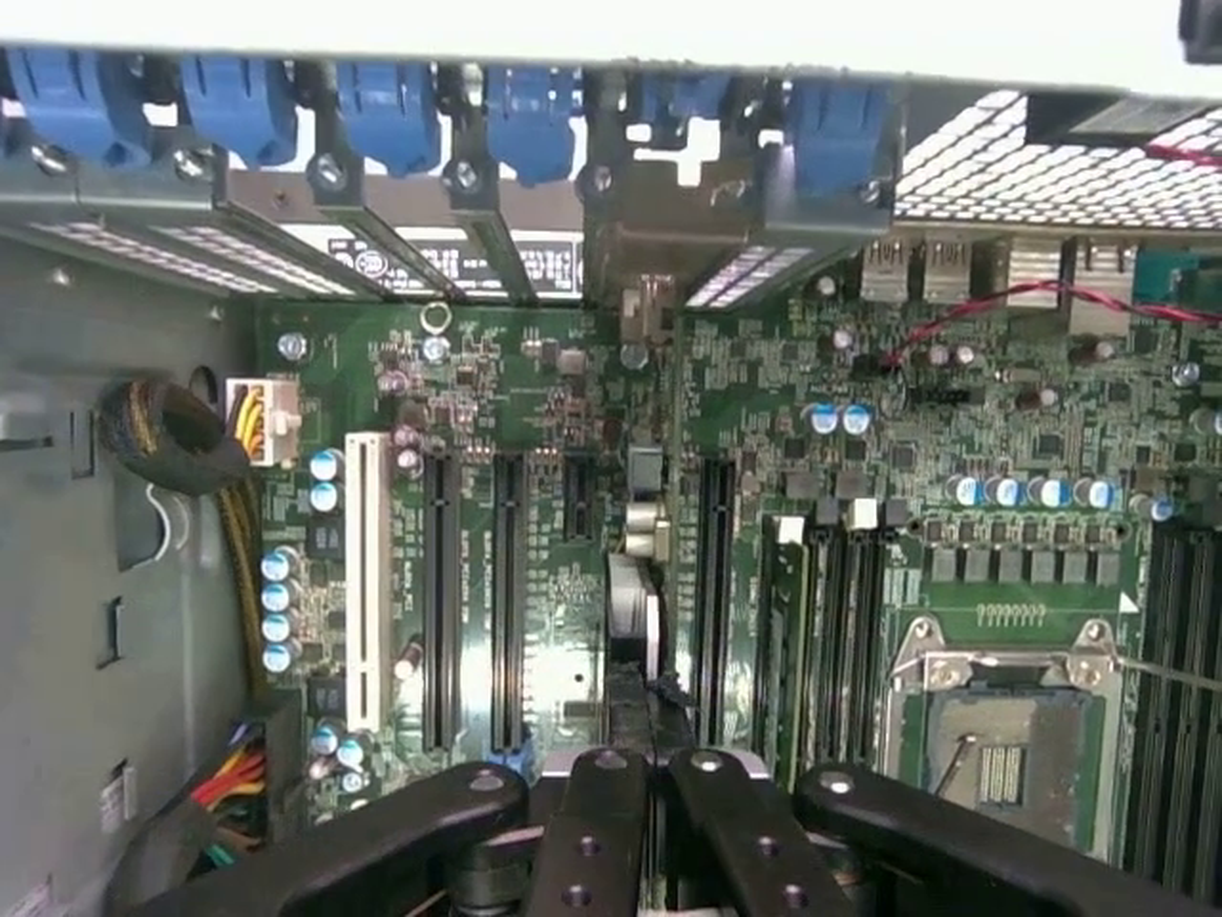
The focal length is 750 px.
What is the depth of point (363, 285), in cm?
19.3
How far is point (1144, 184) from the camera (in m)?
0.152
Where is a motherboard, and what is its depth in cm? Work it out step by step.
Location: (888, 526)
Edge pixels: (267, 516), (1150, 562)
Apparent span = sqrt((1150 - 267)^2 + (562 - 516)^2) = 884 px
Real span ≈ 27.2 cm
Distance from the camera = focal length * real span / apparent span = 750 * 27.2 / 884 = 23.1 cm
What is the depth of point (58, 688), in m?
0.150
